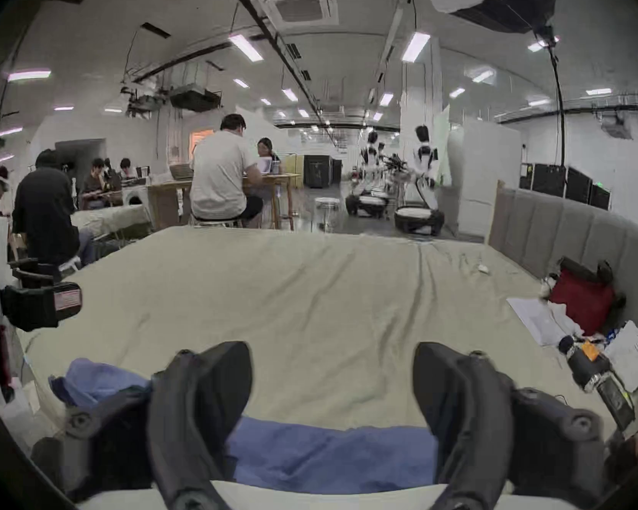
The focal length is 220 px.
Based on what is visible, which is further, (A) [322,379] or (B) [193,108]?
(B) [193,108]

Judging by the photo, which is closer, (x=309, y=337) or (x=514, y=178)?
(x=309, y=337)

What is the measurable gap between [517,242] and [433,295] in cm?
64.1

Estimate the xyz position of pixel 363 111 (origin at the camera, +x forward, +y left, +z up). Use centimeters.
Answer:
(680.8, -156.0, 533.1)

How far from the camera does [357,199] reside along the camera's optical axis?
3.64m

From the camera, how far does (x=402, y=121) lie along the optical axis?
4834 mm

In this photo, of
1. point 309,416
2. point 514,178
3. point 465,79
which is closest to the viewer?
point 309,416

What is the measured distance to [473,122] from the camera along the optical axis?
83.11 inches

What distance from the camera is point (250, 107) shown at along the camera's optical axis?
6.54 metres

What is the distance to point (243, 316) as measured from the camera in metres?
0.49

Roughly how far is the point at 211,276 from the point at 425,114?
625.5 cm

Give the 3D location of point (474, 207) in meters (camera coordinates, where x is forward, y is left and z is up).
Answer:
(2.541, -2.225, 0.673)

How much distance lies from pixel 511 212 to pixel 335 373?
3.578 feet

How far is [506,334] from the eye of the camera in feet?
1.24

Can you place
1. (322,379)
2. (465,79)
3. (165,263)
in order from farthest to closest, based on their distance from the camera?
(465,79)
(165,263)
(322,379)

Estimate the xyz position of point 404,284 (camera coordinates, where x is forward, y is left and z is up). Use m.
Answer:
(0.637, -0.264, -0.092)

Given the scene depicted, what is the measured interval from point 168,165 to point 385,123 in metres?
7.74

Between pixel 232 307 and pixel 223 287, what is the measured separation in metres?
0.12

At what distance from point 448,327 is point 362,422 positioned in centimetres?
31.1

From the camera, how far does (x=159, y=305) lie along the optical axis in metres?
0.49

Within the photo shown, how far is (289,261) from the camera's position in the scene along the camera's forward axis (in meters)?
0.79

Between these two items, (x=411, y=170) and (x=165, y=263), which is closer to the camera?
(x=165, y=263)

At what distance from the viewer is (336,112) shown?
7.11m
